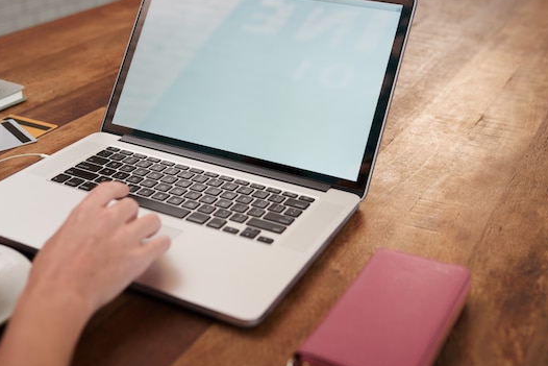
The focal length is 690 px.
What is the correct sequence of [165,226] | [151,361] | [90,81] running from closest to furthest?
1. [151,361]
2. [165,226]
3. [90,81]

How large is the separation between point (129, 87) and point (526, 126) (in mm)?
626

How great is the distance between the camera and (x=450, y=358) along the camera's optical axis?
0.62 m

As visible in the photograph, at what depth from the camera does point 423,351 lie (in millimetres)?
565

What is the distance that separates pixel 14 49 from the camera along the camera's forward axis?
137cm

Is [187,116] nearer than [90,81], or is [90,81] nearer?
[187,116]

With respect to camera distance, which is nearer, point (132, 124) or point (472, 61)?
point (132, 124)

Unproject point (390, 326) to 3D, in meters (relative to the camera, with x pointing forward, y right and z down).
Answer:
(0.59, 0.10, 0.12)

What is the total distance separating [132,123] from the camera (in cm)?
95

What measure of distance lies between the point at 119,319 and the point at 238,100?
361 mm

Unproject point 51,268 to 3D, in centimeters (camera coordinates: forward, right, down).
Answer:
(61, -20, 8)

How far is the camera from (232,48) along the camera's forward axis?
93 cm

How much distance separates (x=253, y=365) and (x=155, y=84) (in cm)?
48

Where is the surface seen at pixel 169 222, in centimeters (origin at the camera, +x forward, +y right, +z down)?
(76, -12, 4)

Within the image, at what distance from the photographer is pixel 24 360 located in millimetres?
537

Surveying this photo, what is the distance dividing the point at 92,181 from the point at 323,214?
0.29 meters

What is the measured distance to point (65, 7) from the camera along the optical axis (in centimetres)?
342

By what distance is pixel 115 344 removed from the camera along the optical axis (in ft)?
2.03

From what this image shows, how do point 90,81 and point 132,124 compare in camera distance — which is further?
point 90,81

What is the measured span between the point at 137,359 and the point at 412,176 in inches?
19.2

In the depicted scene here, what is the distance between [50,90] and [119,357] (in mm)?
715

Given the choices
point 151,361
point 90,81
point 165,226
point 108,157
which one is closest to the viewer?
point 151,361

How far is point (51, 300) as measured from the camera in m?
0.58
